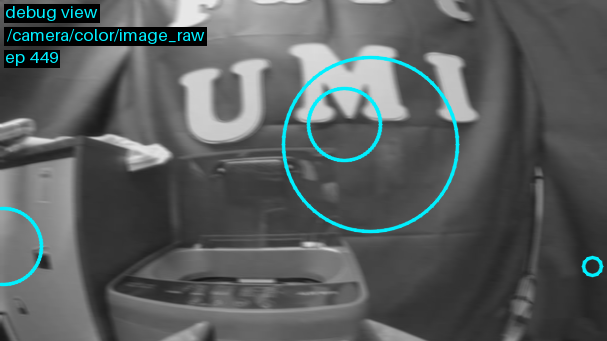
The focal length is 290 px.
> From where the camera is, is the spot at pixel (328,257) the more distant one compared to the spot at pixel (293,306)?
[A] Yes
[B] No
[A] Yes
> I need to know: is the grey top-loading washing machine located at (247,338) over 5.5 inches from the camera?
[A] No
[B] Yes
[B] Yes
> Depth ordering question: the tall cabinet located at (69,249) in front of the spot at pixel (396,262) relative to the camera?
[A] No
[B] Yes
[B] Yes
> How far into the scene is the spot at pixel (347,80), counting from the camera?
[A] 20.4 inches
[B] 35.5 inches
[B] 35.5 inches
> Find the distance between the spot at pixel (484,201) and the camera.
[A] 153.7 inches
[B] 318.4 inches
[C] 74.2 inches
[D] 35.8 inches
[D] 35.8 inches
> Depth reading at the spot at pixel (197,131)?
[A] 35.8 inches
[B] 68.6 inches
[A] 35.8 inches
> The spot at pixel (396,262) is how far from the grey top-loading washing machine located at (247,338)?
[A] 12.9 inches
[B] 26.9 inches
[B] 26.9 inches
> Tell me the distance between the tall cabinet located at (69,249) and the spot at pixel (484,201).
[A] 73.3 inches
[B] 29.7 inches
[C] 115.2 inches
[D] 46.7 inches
[D] 46.7 inches
